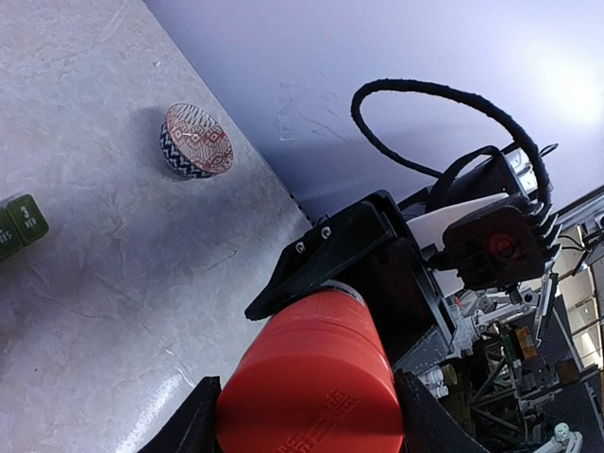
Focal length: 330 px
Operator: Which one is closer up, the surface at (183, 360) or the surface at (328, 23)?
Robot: surface at (183, 360)
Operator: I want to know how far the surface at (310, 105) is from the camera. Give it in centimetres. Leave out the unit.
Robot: 66.4
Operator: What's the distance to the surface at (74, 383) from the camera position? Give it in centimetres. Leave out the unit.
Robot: 20.7
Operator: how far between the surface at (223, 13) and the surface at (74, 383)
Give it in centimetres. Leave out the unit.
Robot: 72.3
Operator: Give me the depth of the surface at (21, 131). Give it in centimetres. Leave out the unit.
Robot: 25.3
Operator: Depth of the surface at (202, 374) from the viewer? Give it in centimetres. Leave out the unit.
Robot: 31.8
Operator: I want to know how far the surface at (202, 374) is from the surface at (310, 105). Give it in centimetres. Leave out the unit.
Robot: 54.9
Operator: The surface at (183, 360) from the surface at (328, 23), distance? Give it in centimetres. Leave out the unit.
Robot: 63.0
